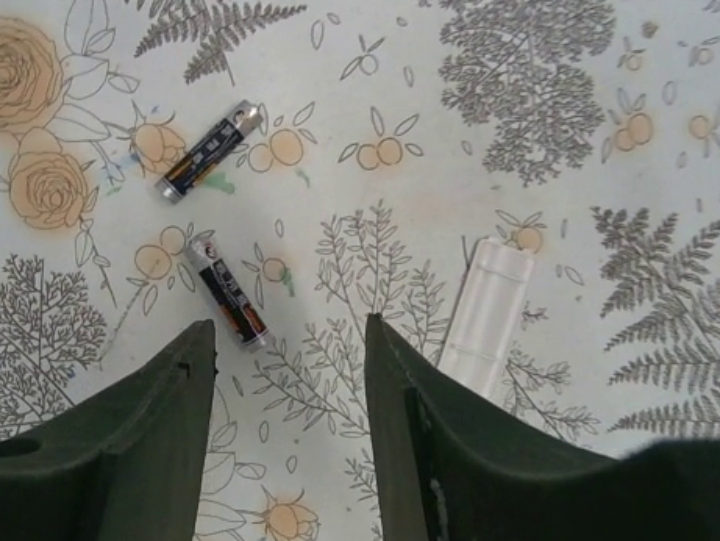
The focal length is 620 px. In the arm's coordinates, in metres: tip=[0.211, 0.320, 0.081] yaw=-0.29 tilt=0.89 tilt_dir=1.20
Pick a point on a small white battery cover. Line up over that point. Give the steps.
Small white battery cover: pixel (488, 316)
Going straight down, the gripper lands at: (275, 311)
Gap right in the picture ≈ 0.077 m
Gap up in the picture ≈ -0.003 m
Picture right, in the arm's axes = (cos(yaw), sin(yaw)) = (cos(-0.29), sin(-0.29)) = (0.958, -0.286)
Picture up, in the arm's axes = (-sin(yaw), cos(yaw)) = (0.286, 0.958)
Move = gap right × picture right + gap up × picture up = 0.077 × (0.958, -0.286) + (-0.003) × (0.286, 0.958) = (0.073, -0.025) m
Goal = tip + move = (0.211, 0.320) + (0.073, -0.025) = (0.284, 0.295) m
Length of the move = √(0.073² + (-0.025)²) = 0.077 m
Lined up already (within 0.02 m)? 0.077 ≥ 0.02, so no
